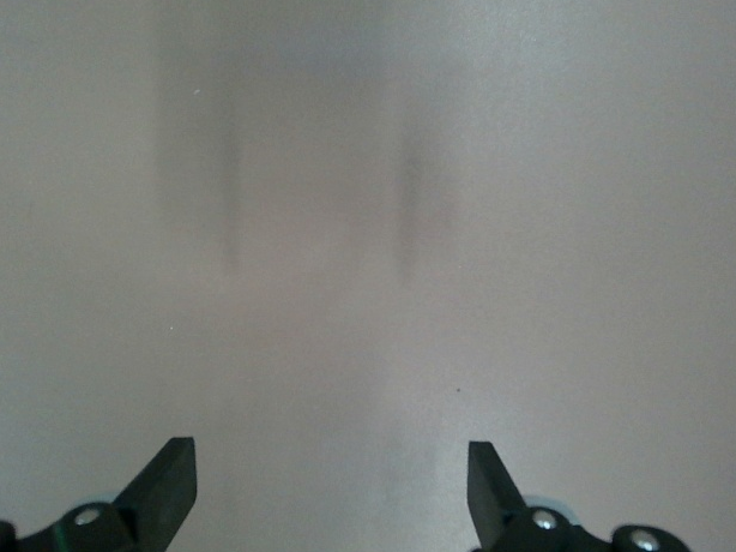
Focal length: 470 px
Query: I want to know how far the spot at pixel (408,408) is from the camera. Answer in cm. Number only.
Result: 25.8
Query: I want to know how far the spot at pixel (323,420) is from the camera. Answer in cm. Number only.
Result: 26.3
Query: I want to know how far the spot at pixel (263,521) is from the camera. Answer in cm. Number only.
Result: 27.4
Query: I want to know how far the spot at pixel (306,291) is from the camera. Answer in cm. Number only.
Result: 25.3
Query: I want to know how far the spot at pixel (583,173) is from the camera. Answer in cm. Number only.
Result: 23.6
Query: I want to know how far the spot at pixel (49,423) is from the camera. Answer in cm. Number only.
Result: 27.5
